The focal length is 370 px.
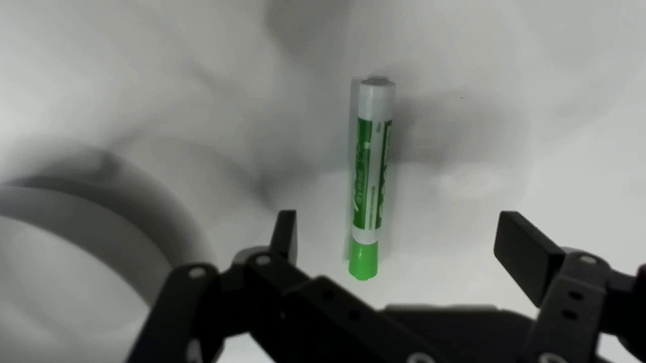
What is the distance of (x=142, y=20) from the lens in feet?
0.596

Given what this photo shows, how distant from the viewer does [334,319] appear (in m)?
0.083

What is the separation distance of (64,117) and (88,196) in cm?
4.8

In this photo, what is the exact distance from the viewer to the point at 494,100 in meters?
0.199

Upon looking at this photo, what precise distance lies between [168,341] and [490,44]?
0.623 feet

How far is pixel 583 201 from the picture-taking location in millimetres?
225

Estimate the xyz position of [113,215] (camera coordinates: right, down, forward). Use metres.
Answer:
(-0.113, 0.017, 0.198)

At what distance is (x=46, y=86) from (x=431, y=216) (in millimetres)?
226

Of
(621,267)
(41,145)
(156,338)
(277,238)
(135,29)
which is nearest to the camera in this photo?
(156,338)

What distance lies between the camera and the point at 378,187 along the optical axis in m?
0.206

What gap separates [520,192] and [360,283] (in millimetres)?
116

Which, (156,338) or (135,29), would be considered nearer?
(156,338)

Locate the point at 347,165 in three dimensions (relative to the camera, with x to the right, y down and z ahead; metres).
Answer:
(0.013, -0.011, 0.215)

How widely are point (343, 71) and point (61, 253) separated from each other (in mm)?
205

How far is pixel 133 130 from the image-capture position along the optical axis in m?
0.205

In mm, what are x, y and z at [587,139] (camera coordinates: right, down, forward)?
(147, -25, 209)

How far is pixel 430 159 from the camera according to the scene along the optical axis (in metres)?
0.213

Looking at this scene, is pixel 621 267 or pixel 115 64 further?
pixel 621 267

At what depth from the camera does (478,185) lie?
22.1 cm

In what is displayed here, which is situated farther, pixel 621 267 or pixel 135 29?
pixel 621 267

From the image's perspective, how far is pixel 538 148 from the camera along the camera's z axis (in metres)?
0.211

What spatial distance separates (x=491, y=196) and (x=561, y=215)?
47mm

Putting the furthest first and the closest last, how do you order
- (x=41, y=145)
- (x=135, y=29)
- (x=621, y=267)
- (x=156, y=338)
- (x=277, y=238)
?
1. (x=621, y=267)
2. (x=41, y=145)
3. (x=135, y=29)
4. (x=277, y=238)
5. (x=156, y=338)
